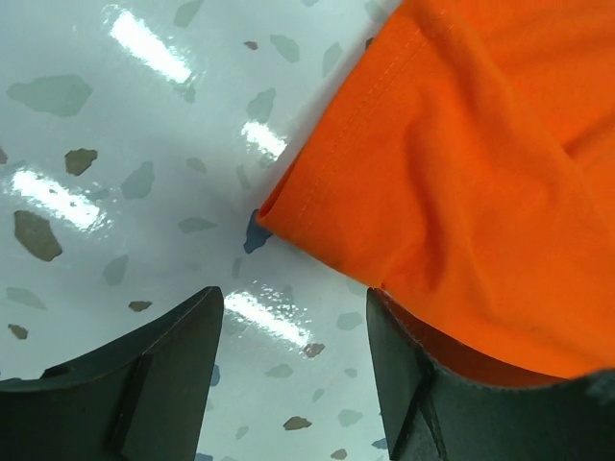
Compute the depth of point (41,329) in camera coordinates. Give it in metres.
0.149 metres

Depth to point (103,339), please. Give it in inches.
6.2 inches

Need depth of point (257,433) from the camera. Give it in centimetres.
19.3 centimetres

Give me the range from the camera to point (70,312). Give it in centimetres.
15.1 centimetres

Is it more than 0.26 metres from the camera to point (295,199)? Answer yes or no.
no

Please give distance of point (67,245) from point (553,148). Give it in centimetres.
23.1 centimetres

